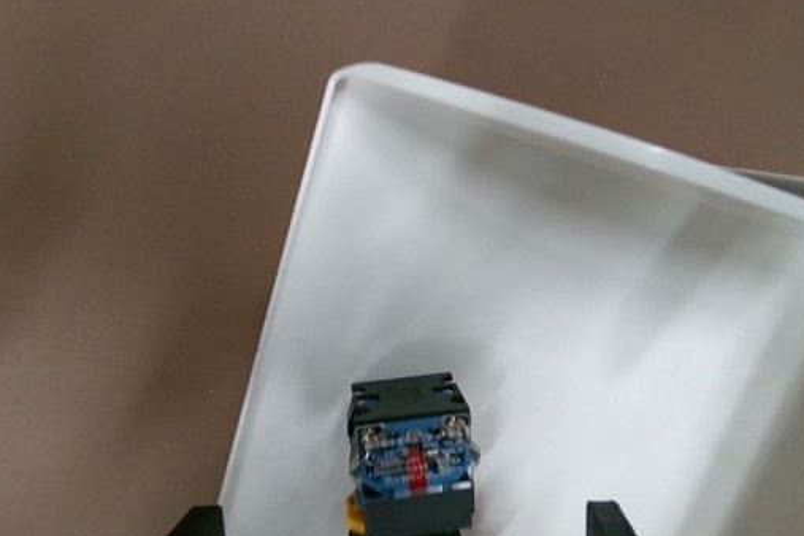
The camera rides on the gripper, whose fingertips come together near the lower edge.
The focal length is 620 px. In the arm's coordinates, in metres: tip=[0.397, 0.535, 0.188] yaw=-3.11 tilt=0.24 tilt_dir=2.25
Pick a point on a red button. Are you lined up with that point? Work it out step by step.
Red button: at (417, 487)
Where the gripper would land: (399, 475)
Error right in the image ≈ 0.005 m
Error up in the image ≈ -0.003 m
Image right, in the arm's axes = (cos(yaw), sin(yaw)) = (cos(-3.11), sin(-3.11)) = (-1.000, -0.032)
Image up, in the arm's axes = (-sin(yaw), cos(yaw)) = (0.032, -1.000)
Move = error right × image right + error up × image up = 0.005 × (-1.000, -0.032) + (-0.003) × (0.032, -1.000) = (-0.005, 0.003) m
New position = tip + move = (0.397, 0.535) + (-0.005, 0.003) = (0.392, 0.538) m
Length of the move = √((-0.005)² + 0.003²) = 0.006 m
Lined up (within 0.02 m)? 0.006 < 0.02, so yes
